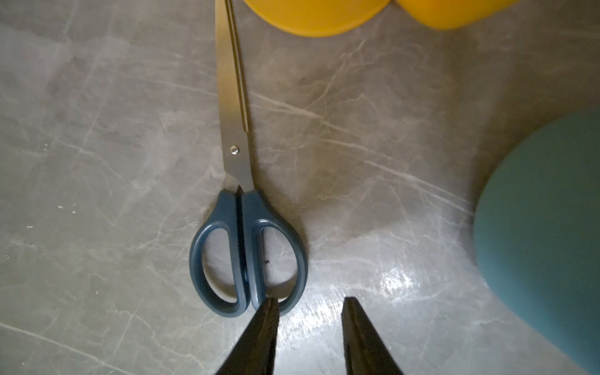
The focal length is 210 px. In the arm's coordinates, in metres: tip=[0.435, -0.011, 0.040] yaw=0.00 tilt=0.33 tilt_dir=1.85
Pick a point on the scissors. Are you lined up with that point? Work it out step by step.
Scissors: pixel (242, 212)
Going straight down, the gripper lands at: (310, 272)
Error right in the image ~ -0.038 m
Error up in the image ~ 0.034 m
Image right, in the arm's axes = (cos(yaw), sin(yaw)) = (cos(0.00), sin(0.00)) = (1.000, 0.000)
Image up, in the arm's axes = (-sin(yaw), cos(yaw)) = (0.000, 1.000)
Move = error right * image right + error up * image up = -0.038 * (1.000, 0.000) + 0.034 * (0.000, 1.000) = (-0.038, 0.034) m
Target = tip + move = (0.435, -0.011) + (-0.038, 0.034) = (0.397, 0.023) m
Distance to move = sqrt((-0.038)**2 + 0.034**2) = 0.051 m
Lined up (within 0.02 m)? 0.051 >= 0.02, so no
